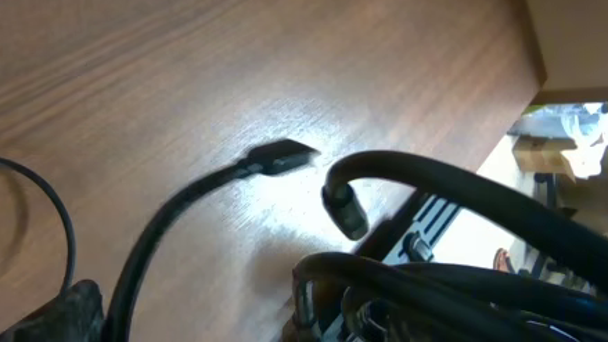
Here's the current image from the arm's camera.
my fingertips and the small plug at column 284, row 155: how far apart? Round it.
roughly 37 cm

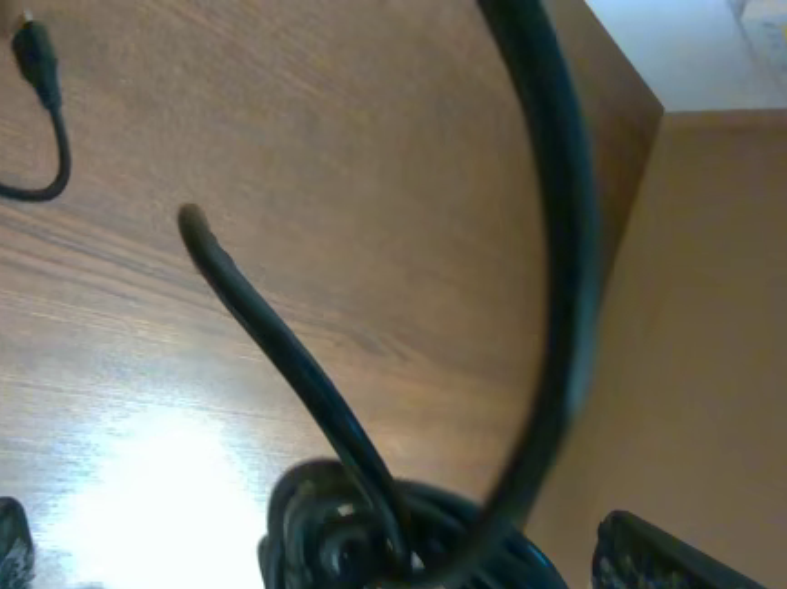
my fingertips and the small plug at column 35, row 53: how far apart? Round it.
roughly 33 cm

